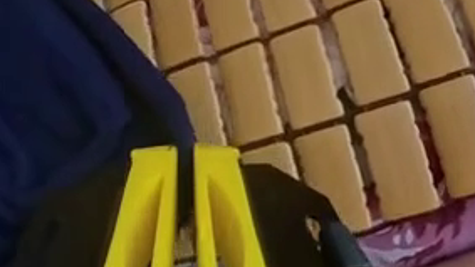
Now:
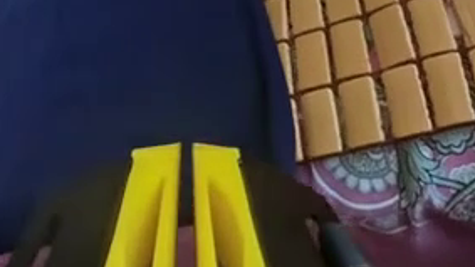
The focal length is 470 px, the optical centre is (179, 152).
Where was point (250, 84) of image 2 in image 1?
out of view
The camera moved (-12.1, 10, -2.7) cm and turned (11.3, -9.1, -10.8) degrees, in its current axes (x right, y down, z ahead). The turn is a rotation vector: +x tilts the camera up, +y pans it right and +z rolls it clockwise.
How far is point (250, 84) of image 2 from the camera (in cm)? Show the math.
Match in image 1: out of view, so can't triangulate
Estimated depth ≈ 28.8 cm
